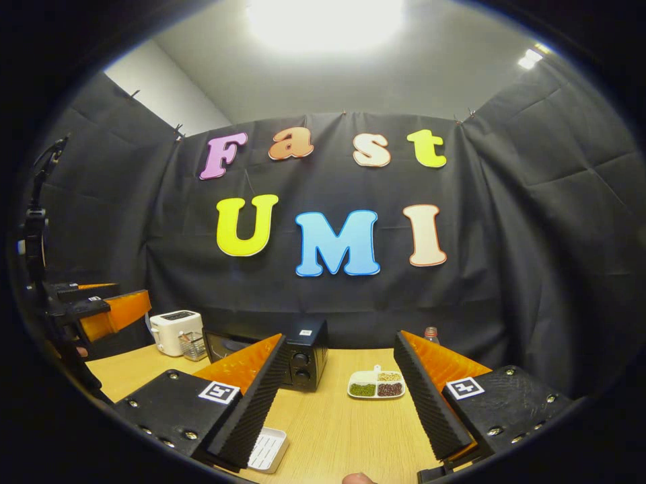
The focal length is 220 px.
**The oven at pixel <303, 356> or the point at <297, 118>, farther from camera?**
The point at <297, 118> is further.

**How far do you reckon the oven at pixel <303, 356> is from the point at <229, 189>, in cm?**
About 91.9 cm.

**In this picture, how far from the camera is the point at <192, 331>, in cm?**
Looks like 67.1 cm.

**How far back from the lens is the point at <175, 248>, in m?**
Maybe 0.974 m.

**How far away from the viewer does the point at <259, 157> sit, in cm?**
About 101.0 cm.

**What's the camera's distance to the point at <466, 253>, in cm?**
Close to 77.1 cm.

